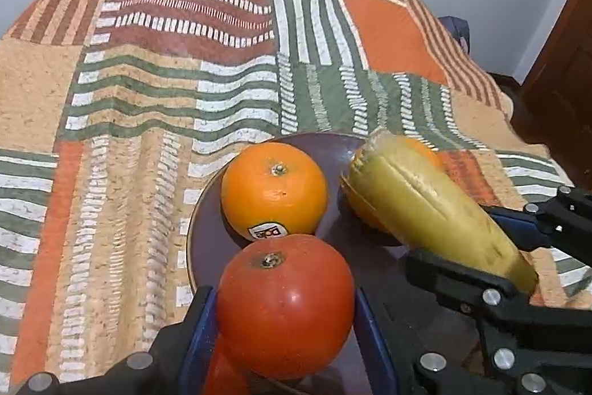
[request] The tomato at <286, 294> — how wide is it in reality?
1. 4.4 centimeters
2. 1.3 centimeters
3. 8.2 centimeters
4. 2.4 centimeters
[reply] 1
